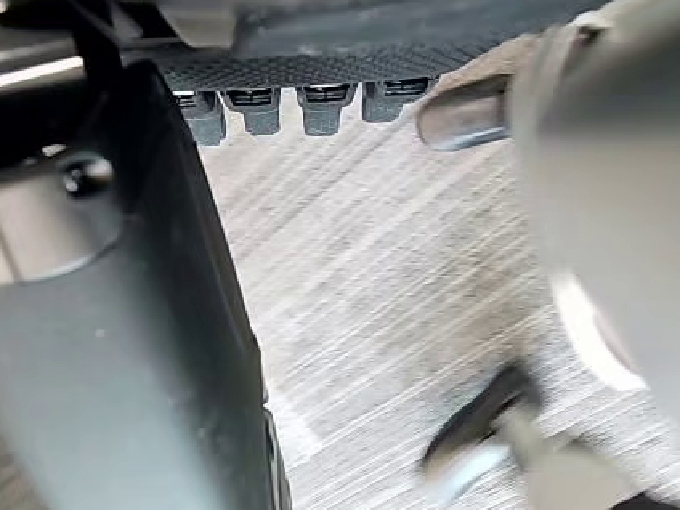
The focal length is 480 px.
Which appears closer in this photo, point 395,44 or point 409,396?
point 395,44

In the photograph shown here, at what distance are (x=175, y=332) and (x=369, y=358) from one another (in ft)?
2.13

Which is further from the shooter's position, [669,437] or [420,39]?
[669,437]

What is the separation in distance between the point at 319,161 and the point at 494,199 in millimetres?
214

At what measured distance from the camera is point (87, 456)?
0.05m

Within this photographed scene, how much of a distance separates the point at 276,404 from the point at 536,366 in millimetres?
357

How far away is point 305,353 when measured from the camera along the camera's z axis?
0.70 meters

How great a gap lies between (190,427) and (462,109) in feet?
1.80

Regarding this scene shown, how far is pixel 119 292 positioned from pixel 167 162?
0.02 meters

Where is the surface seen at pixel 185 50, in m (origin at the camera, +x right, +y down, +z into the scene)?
(-0.023, -0.031, 0.069)

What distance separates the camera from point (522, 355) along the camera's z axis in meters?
0.66

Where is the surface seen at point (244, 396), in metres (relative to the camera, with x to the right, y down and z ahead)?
(-0.014, 0.021, 0.071)

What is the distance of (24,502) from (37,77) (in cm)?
107.1

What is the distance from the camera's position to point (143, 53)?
65 mm

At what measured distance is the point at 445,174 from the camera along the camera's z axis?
0.60 m

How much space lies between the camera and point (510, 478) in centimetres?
71.2

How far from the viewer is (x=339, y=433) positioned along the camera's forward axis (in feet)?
2.40

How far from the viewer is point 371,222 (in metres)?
0.63

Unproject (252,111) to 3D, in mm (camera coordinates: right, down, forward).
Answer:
(-24, -39, 129)

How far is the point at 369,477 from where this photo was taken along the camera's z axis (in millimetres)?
745

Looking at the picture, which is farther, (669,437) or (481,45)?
(669,437)
